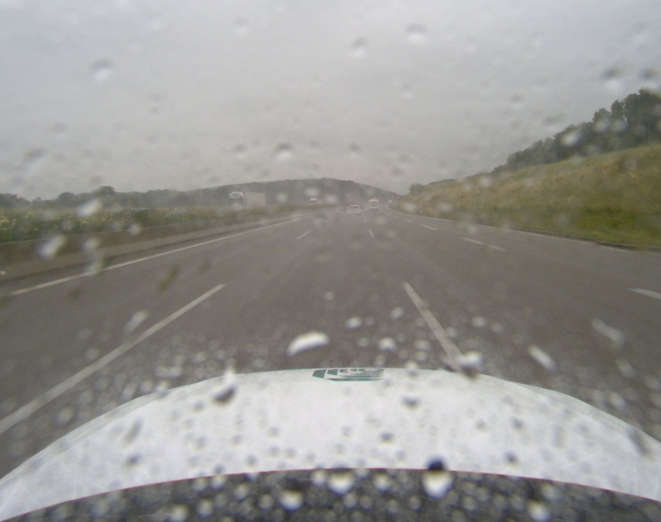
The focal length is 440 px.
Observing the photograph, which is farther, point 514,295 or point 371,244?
point 371,244

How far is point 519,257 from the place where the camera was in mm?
11965

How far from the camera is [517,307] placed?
21.1ft

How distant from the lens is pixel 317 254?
13.6 meters

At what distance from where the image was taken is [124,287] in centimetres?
900

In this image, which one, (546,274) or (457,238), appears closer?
(546,274)

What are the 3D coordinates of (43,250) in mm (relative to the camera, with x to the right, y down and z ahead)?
(-6896, -297, 10768)

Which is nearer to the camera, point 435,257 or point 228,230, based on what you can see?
point 435,257

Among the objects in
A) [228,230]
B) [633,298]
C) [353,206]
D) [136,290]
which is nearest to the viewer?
[633,298]

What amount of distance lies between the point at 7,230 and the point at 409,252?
11.1 m

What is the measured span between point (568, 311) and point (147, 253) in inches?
530

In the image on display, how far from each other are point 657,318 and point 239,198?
69.5m

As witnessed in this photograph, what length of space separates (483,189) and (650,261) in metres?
44.6

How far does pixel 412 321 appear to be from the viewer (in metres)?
5.87

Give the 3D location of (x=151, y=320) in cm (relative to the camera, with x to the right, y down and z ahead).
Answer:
(-249, 78, 634)

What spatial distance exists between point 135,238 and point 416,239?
10.9m

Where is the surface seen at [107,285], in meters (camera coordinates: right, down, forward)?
(-4.59, 0.45, 9.30)

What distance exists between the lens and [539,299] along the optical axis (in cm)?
693

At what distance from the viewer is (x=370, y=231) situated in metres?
24.3

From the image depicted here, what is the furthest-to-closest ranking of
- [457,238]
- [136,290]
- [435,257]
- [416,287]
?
[457,238] > [435,257] > [136,290] > [416,287]

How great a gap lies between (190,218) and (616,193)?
22.7 meters

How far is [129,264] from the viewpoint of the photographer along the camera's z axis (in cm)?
1269

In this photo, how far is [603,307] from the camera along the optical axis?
6260 millimetres
